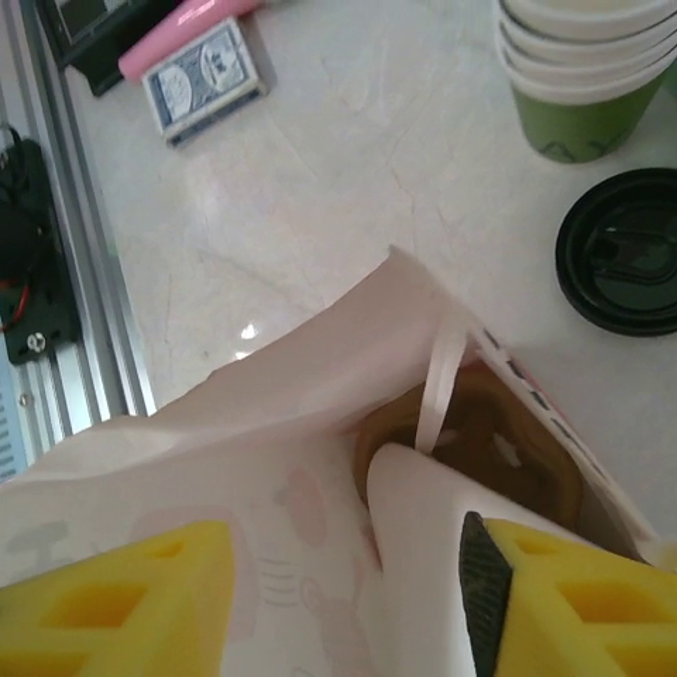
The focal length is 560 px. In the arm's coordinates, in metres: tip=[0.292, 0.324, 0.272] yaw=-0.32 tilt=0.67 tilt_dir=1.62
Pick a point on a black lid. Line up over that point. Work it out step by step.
Black lid: at (652, 243)
Spot straight below the gripper: (462, 461)
Offset right in the image ≈ 0.110 m
Offset up in the image ≈ 0.121 m
Image right, in the arm's axes = (cos(yaw), sin(yaw)) = (cos(-0.32), sin(-0.32)) = (0.949, -0.315)
Image up, in the arm's axes = (-sin(yaw), cos(yaw)) = (0.315, 0.949)
Move = offset right * image right + offset up * image up = 0.110 * (0.949, -0.315) + 0.121 * (0.315, 0.949) = (0.143, 0.080) m
Goal = tip + move = (0.292, 0.324) + (0.143, 0.080) = (0.435, 0.404) m
Length of the move = sqrt(0.143^2 + 0.080^2) = 0.164 m
Lined up before the move (within 0.02 m)? 0.164 >= 0.02, so no
